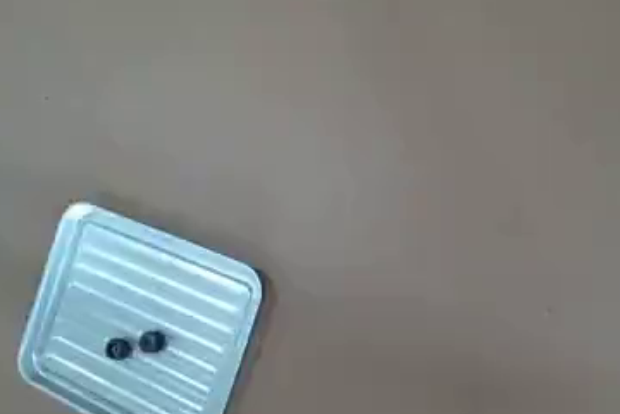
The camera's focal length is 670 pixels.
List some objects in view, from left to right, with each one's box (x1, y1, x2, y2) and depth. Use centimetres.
1. small black round object: [105, 336, 133, 361], 65.6 cm
2. small black round object: [138, 329, 167, 354], 64.5 cm

